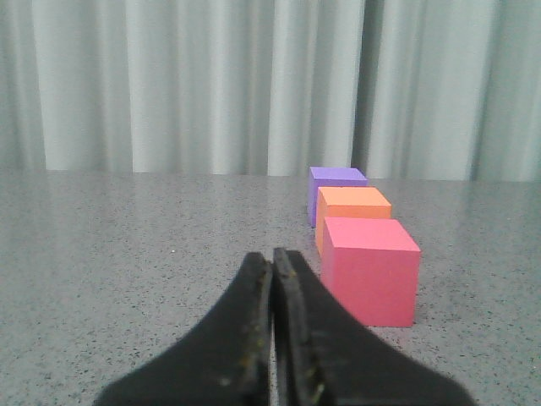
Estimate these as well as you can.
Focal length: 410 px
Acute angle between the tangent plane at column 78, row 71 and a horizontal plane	89°
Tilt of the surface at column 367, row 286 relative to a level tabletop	89°
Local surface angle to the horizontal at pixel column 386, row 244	2°
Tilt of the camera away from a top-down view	72°
